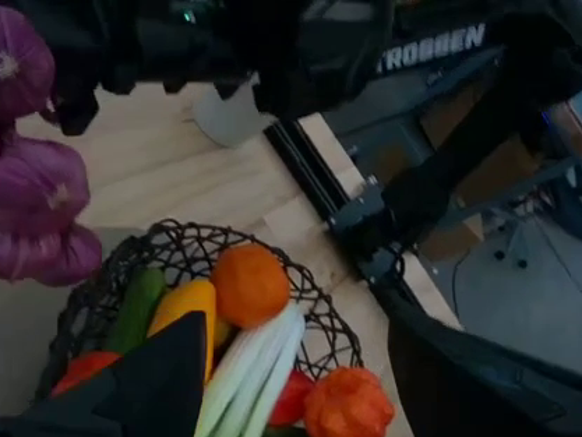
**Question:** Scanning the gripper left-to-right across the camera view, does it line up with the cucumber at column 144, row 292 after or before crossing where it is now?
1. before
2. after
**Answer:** 1.

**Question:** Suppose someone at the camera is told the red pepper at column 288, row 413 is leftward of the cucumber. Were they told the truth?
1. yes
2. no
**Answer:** 2.

